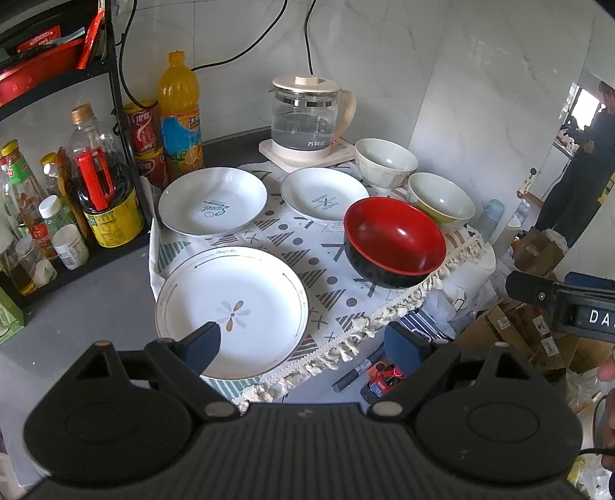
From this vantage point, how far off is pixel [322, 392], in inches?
Around 40.3 inches.

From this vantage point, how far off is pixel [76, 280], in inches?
Around 15.3 inches.

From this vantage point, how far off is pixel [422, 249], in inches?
Around 18.1 inches.

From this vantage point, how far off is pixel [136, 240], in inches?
Around 17.0 inches.

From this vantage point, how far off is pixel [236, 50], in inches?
Around 19.6 inches.

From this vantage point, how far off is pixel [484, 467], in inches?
Around 1.4 inches.

